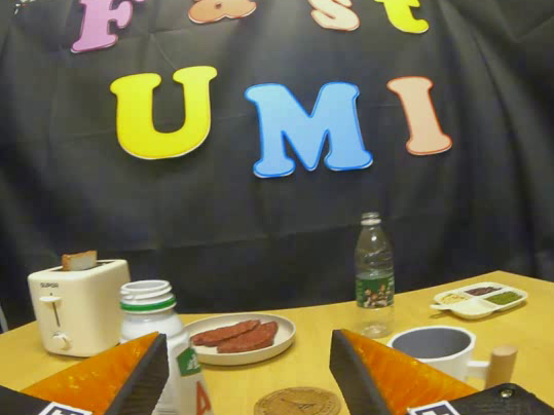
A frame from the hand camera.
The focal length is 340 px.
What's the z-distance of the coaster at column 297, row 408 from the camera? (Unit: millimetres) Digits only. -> 261
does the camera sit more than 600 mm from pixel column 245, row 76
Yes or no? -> Yes
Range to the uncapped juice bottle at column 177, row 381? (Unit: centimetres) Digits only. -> 17.6
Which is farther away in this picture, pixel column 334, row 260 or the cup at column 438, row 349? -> pixel column 334, row 260
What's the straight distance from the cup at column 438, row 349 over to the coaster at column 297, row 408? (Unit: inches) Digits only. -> 5.6
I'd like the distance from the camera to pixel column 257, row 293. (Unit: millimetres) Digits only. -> 858
